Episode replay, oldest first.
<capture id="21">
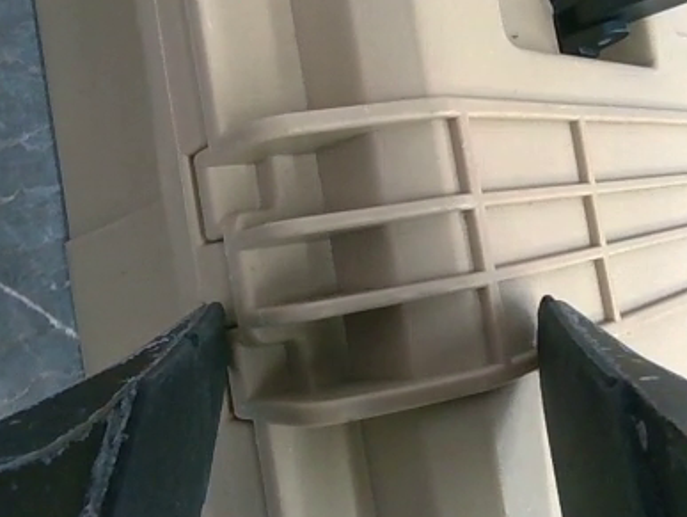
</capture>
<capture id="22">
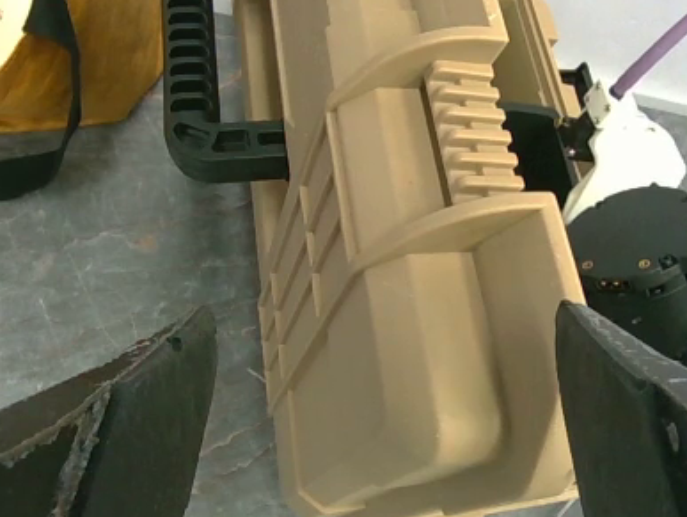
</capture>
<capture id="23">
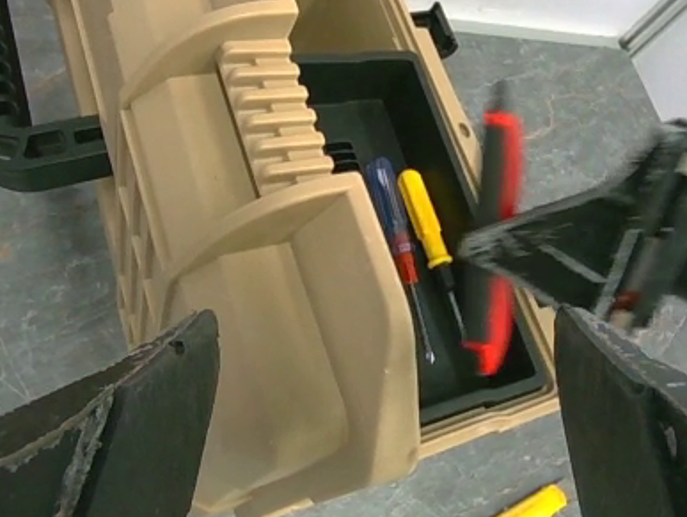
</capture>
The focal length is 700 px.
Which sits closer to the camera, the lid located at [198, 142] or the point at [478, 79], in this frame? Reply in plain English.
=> The lid located at [198, 142] and the point at [478, 79] differ in depth, and the closer of them is the lid located at [198, 142].
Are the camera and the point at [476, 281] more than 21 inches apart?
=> No.
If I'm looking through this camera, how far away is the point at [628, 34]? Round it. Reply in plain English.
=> Measured from the camera, the point at [628, 34] is 40 inches away.
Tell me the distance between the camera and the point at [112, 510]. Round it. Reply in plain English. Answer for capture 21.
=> Measured from the camera, the point at [112, 510] is 4 inches away.
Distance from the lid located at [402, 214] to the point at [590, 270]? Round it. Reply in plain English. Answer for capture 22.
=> The estimated distance from the lid located at [402, 214] to the point at [590, 270] is 4 inches.
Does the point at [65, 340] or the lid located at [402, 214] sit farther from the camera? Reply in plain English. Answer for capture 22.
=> Of the point at [65, 340] and the lid located at [402, 214], the one farther from the camera is the point at [65, 340].
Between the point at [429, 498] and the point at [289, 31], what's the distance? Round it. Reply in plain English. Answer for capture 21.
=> The real-world distance between the point at [429, 498] and the point at [289, 31] is approximately 4 inches.
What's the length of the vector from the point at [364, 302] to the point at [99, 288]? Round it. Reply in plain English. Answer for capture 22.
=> The direct distance between the point at [364, 302] and the point at [99, 288] works out to 16 inches.
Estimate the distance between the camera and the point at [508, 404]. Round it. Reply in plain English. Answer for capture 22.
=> By my estimate, the point at [508, 404] is 7 inches from the camera.
